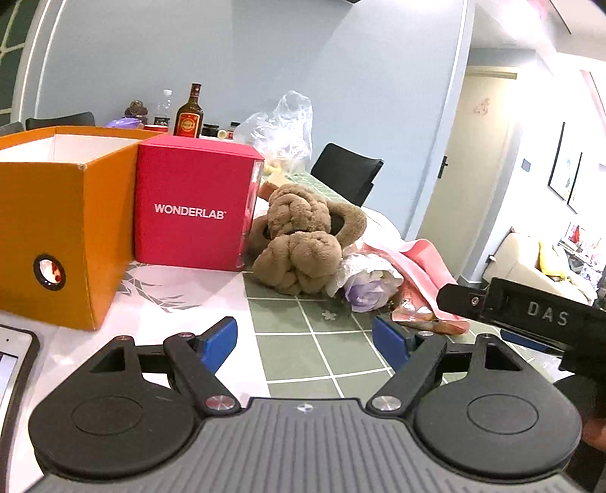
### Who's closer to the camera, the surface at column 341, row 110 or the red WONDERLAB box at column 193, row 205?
red WONDERLAB box at column 193, row 205

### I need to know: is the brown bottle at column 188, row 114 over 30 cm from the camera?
Yes

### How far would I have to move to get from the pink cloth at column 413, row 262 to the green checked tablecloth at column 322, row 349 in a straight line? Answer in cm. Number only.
14.1

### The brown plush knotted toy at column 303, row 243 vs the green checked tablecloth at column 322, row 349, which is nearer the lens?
green checked tablecloth

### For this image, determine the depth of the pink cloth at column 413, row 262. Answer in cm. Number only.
28.7

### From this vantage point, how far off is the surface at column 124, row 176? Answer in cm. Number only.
18.8

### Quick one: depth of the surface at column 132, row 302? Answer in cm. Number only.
20.1

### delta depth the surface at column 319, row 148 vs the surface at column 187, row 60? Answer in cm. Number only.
37.0

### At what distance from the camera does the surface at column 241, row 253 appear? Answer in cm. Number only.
28.2

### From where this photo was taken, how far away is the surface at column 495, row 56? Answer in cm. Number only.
177.2

